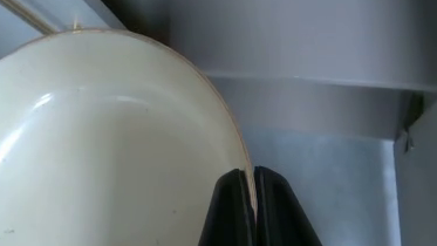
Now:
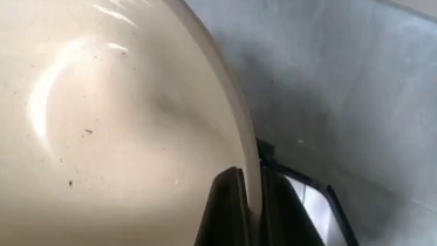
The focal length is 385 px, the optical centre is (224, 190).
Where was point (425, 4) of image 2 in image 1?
[286, 130]
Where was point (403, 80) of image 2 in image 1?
[300, 174]
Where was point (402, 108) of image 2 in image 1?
[305, 191]
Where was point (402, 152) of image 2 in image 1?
[315, 221]
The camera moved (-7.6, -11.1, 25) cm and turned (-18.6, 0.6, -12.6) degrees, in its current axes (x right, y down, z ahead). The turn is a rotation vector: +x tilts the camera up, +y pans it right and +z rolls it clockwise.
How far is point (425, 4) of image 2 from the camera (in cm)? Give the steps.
Same point in image 1: (286, 130)
Lens distortion: small
With the camera's turn undone = (286, 130) rotated by (18.6, -0.6, 12.6) degrees = (316, 8)
Parallax in x = 316 - 425 = -109 px
Pixels from centre = 316 - 224 = 92 px
Depth = (focal length × move right - pixels from centre × move ahead) / parallax = (385 × (-7.6) - 92 × 25) / (-109) = (-2926 - 2300) / (-109) = -5226 / (-109) = 47.9 cm
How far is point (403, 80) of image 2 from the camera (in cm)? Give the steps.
Same point in image 1: (300, 174)
Lens distortion: small
With the camera's turn undone = (300, 174) rotated by (18.6, -0.6, 12.6) degrees = (316, 62)
Parallax in x = 316 - 403 = -87 px
Pixels from centre = 316 - 224 = 92 px
Depth = (focal length × move right - pixels from centre × move ahead) / parallax = (385 × (-7.6) - 92 × 25) / (-87) = (-2926 - 2300) / (-87) = -5226 / (-87) = 60.1 cm
